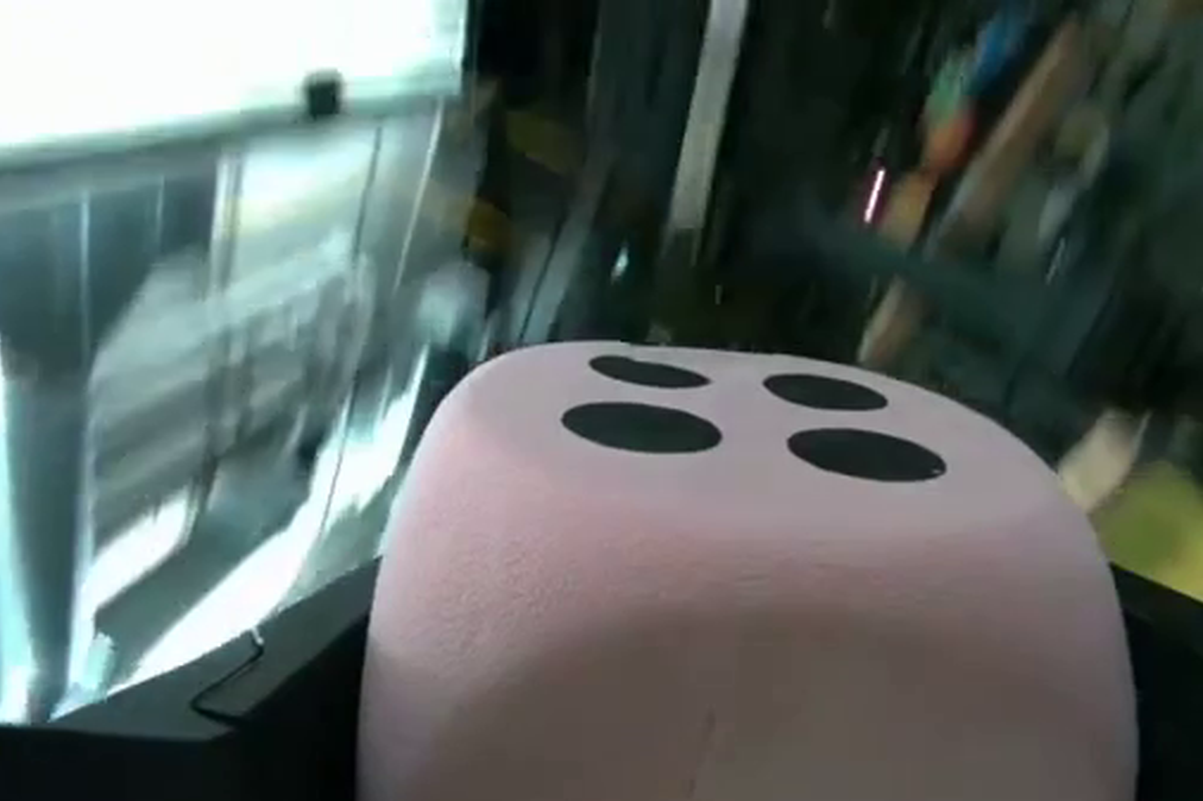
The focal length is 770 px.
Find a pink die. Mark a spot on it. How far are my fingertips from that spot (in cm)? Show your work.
Where the fingertips would meet: pixel (734, 569), depth ≈ 11.0 cm
Pink die: pixel (750, 626), depth ≈ 6.0 cm
Ahead = object depth - fingertip depth = 6.0 - 11.0 = -5.0 cm
Right of the fingertips ≈ -0.3 cm
Down from the fingertips ≈ -0.4 cm
Distance = √(ahead² + right² + down²) = √((-5.0)² + (-0.3)² + (-0.4)²) = 5.0 cm
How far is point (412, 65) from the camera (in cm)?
240.7
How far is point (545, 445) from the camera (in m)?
0.074
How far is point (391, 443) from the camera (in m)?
4.971
